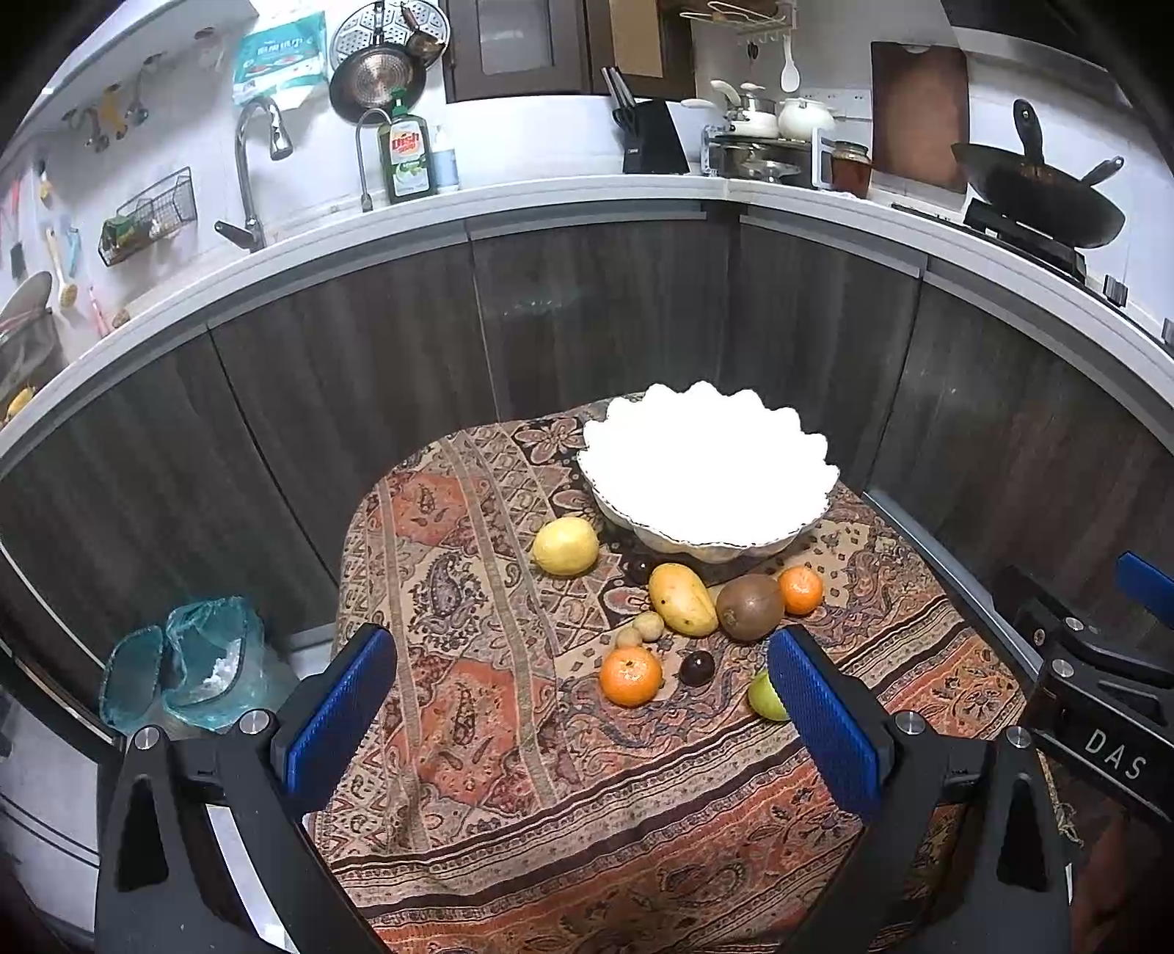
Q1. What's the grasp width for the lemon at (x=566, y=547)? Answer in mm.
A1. 64mm, roughly.

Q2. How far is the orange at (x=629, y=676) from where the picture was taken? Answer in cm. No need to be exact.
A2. It's about 32cm away.

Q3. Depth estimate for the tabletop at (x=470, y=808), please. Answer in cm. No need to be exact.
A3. Its depth is about 26cm.

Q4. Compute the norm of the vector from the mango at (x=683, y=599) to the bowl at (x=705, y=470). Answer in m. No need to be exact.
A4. Roughly 0.22m in a straight line.

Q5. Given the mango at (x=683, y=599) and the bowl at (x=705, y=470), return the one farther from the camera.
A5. The bowl sits farther back.

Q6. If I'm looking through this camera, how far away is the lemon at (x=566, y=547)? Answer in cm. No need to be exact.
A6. It's 41cm away.

